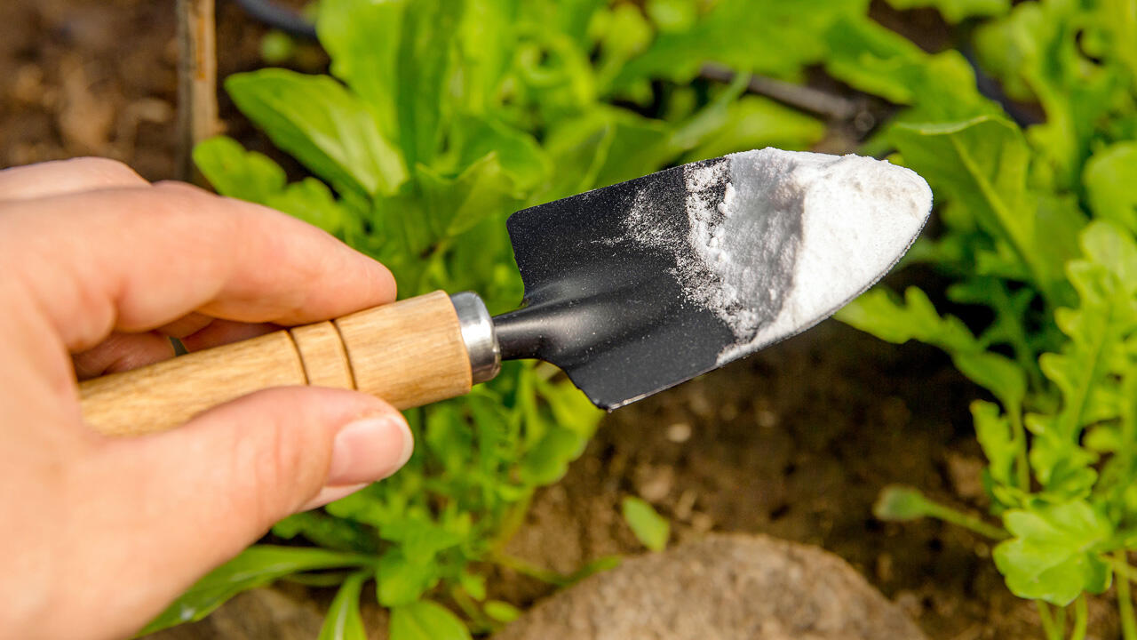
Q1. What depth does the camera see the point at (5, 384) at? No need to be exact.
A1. Roughly 7in.

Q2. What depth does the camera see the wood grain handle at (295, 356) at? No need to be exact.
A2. Roughly 9in.

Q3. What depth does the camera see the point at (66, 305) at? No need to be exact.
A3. Roughly 7in.

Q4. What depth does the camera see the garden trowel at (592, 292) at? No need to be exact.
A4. Roughly 10in.

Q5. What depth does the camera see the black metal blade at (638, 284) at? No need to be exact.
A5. Roughly 10in.

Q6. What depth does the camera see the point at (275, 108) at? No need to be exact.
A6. Roughly 12in.

